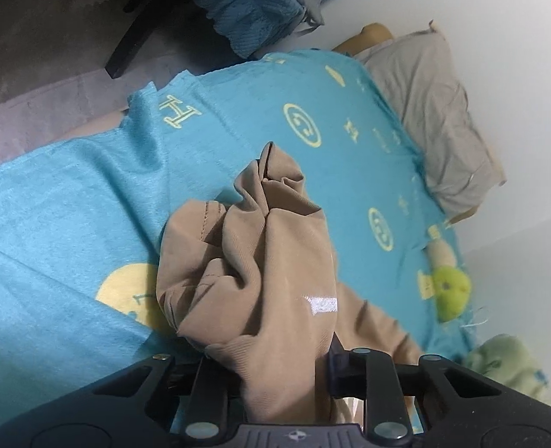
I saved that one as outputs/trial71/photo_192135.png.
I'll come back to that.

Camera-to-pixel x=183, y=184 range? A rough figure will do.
approximately 0.23 m
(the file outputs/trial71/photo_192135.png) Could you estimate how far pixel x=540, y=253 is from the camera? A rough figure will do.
approximately 1.03 m
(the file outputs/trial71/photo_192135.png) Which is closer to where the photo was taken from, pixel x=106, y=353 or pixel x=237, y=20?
pixel x=106, y=353
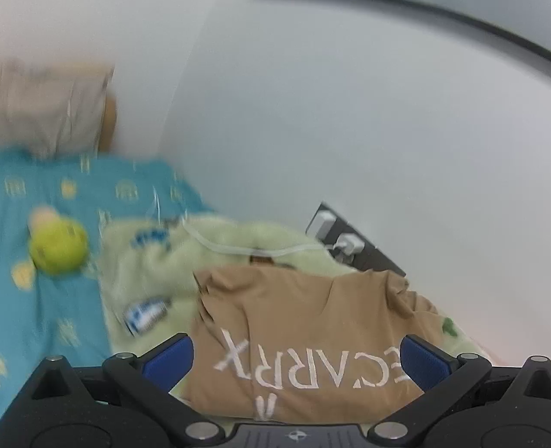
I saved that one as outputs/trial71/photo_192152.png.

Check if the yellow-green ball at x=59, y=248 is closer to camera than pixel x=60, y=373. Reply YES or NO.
NO
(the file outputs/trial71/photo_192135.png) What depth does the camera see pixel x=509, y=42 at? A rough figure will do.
approximately 0.84 m
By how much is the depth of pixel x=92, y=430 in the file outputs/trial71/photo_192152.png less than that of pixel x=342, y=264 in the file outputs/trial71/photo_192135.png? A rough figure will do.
0.31 m
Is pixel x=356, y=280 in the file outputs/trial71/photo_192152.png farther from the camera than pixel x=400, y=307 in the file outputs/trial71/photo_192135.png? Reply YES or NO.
NO
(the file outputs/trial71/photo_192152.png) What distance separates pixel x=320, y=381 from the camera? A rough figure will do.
approximately 0.26 m
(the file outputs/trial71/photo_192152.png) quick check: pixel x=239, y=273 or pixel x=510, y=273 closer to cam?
pixel x=239, y=273
